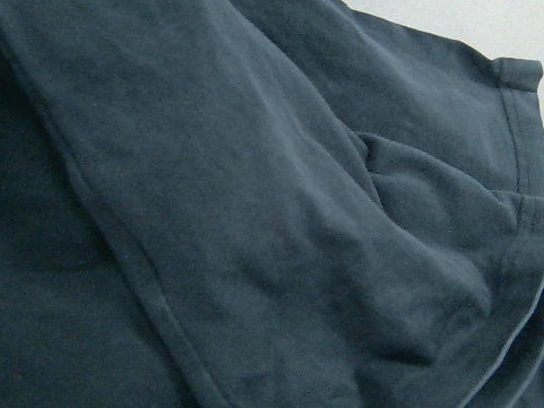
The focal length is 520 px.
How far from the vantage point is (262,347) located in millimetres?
175

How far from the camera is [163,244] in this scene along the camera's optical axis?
0.553 ft

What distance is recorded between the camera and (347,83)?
0.24m

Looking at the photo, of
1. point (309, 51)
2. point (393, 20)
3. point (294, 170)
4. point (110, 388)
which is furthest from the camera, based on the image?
point (393, 20)

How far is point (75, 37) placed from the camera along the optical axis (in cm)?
17.5

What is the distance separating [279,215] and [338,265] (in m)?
0.03

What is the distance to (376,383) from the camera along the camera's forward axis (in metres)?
0.18

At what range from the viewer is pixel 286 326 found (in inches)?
7.18

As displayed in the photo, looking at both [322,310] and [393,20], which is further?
[393,20]

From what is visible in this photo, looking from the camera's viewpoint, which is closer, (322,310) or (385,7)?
(322,310)

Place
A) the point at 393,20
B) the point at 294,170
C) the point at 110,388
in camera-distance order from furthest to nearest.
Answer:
the point at 393,20 → the point at 294,170 → the point at 110,388

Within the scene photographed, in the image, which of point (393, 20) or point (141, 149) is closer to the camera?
point (141, 149)

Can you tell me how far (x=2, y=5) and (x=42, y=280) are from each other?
91 millimetres

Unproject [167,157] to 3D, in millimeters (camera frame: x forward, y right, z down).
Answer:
(172, -34, -15)

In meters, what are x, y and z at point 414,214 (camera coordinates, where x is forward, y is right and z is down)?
(0.221, 0.061, 0.004)

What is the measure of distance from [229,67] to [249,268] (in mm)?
70

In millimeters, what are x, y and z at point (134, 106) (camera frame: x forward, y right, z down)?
(174, -45, -32)

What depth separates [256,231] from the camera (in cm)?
17.9

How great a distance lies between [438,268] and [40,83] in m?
0.16

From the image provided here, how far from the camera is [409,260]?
19.9 cm

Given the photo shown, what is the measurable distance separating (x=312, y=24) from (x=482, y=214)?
116mm

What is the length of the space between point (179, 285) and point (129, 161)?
43 mm

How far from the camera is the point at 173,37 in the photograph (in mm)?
183
